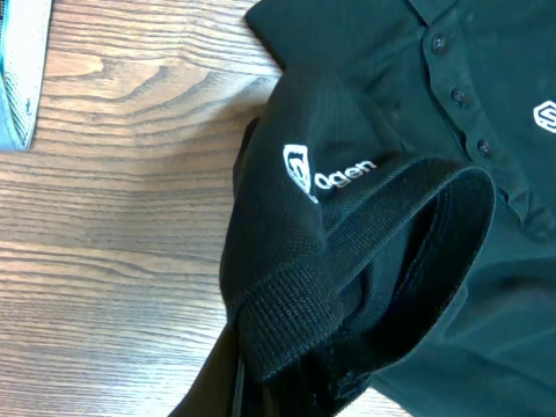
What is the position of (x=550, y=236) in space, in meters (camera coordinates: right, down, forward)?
(0.178, 0.019, 0.255)

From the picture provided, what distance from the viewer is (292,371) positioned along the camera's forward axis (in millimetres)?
69

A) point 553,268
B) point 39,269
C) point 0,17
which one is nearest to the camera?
point 0,17

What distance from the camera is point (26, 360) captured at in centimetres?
24.4

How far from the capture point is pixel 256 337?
0.078m

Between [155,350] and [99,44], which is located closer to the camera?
[99,44]

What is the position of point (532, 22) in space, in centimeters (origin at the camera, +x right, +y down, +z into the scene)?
(16.2, -11.9, 25.0)

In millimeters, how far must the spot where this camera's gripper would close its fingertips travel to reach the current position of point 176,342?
184

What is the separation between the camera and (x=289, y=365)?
7.1 centimetres

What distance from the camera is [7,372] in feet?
0.798

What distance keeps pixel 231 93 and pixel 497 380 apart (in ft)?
0.853

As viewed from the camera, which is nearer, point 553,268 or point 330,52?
point 330,52

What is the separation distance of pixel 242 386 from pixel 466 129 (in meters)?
0.235

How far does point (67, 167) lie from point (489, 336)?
0.973 ft

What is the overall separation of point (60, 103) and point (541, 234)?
12.59 inches

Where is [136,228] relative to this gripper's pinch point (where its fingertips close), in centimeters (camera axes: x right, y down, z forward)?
(-8.6, -2.1, 14.7)

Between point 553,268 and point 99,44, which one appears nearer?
point 99,44

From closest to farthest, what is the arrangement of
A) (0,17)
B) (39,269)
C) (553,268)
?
(0,17), (39,269), (553,268)

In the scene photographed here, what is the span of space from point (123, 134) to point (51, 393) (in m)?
0.186

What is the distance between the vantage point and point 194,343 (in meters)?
0.258

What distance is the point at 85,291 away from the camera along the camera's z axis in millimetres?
243

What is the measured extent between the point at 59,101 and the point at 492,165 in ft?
0.912

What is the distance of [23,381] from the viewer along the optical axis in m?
0.246

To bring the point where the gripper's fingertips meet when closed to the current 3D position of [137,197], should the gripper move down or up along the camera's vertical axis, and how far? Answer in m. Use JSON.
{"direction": "up", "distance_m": 0.041}

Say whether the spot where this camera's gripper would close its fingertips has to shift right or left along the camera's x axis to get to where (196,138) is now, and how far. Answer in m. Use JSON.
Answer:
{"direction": "left", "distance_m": 0.046}

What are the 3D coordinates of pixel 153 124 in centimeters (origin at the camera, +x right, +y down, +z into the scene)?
(-7.9, -5.3, 23.5)

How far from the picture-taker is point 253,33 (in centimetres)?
23.6
